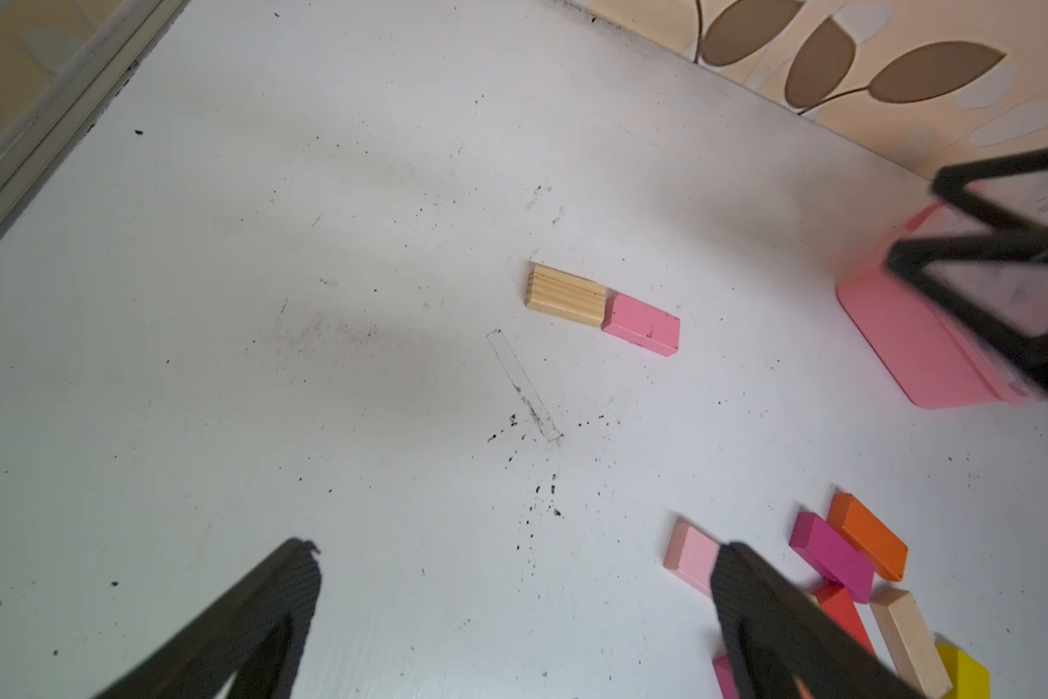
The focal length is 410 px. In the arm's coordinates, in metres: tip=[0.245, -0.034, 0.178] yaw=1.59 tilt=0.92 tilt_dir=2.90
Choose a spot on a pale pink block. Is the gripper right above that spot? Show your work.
Pale pink block: pixel (690, 558)
Spot straight below the gripper: (427, 536)
Error right in the image ≈ 0.169 m
Error up in the image ≈ -0.014 m
Image right, in the arm's axes = (cos(yaw), sin(yaw)) = (cos(1.59), sin(1.59)) = (-0.019, 1.000)
Image up, in the arm's axes = (-sin(yaw), cos(yaw)) = (-1.000, -0.019)
Move = error right * image right + error up * image up = 0.169 * (-0.019, 1.000) + (-0.014) * (-1.000, -0.019) = (0.011, 0.169) m
Goal = tip + move = (0.245, -0.034) + (0.011, 0.169) = (0.256, 0.135) m
Length of the move = sqrt(0.011^2 + 0.169^2) = 0.169 m
Lined up (within 0.02 m)? 0.169 >= 0.02, so no
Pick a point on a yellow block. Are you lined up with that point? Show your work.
Yellow block: pixel (970, 674)
Spot straight below the gripper: (427, 536)
Error right in the image ≈ 0.398 m
Error up in the image ≈ -0.092 m
Image right, in the arm's axes = (cos(yaw), sin(yaw)) = (cos(1.59), sin(1.59)) = (-0.019, 1.000)
Image up, in the arm's axes = (-sin(yaw), cos(yaw)) = (-1.000, -0.019)
Move = error right * image right + error up * image up = 0.398 * (-0.019, 1.000) + (-0.092) * (-1.000, -0.019) = (0.084, 0.400) m
Goal = tip + move = (0.245, -0.034) + (0.084, 0.400) = (0.329, 0.366) m
Length of the move = sqrt(0.084^2 + 0.400^2) = 0.409 m
Lined up (within 0.02 m)? 0.409 >= 0.02, so no
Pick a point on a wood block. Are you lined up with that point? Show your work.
Wood block: pixel (850, 518)
Spot straight below the gripper: (427, 536)
Error right in the image ≈ 0.318 m
Error up in the image ≈ 0.007 m
Image right, in the arm's axes = (cos(yaw), sin(yaw)) = (cos(1.59), sin(1.59)) = (-0.019, 1.000)
Image up, in the arm's axes = (-sin(yaw), cos(yaw)) = (-1.000, -0.019)
Move = error right * image right + error up * image up = 0.318 * (-0.019, 1.000) + 0.007 * (-1.000, -0.019) = (-0.013, 0.318) m
Goal = tip + move = (0.245, -0.034) + (-0.013, 0.318) = (0.232, 0.284) m
Length of the move = sqrt((-0.013)^2 + 0.318^2) = 0.318 m
Lined up (within 0.02 m)? 0.318 >= 0.02, so no
